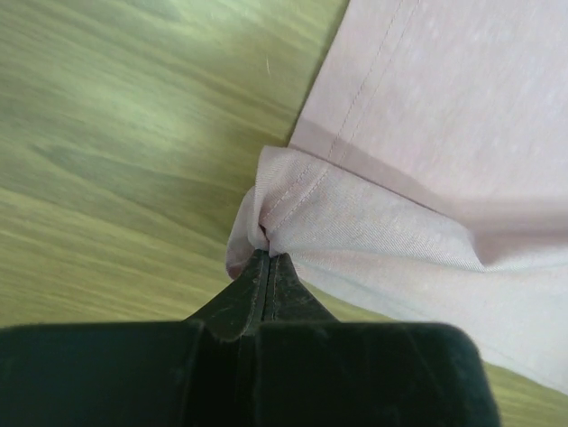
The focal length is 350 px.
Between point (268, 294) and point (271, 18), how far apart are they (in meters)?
0.106

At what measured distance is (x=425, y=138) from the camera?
0.163 metres

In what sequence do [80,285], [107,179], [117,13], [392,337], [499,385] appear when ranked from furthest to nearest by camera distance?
[499,385] → [80,285] → [107,179] → [117,13] → [392,337]

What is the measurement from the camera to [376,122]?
0.158m

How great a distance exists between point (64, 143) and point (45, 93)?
20mm

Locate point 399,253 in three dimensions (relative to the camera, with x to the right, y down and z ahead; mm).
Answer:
(57, 19, 172)

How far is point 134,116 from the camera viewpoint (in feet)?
0.483

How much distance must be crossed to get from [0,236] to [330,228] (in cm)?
15.2

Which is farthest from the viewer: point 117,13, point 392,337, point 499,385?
point 499,385

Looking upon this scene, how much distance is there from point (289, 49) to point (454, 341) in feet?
0.445

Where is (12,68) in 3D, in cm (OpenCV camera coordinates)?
(-10.4, -5.5, 13.5)

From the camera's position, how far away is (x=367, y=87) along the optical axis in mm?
151

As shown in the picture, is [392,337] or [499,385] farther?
[499,385]

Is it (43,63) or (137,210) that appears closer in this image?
(43,63)

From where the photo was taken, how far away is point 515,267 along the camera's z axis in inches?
7.34

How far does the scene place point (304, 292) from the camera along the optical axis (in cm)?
9.8

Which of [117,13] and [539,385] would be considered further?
[539,385]

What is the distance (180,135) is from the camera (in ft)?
0.500

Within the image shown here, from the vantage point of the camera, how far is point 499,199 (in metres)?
0.181

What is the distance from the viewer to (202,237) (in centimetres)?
17.4

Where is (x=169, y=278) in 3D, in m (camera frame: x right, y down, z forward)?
(-0.059, 0.033, 0.181)

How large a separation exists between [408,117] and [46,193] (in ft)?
0.543
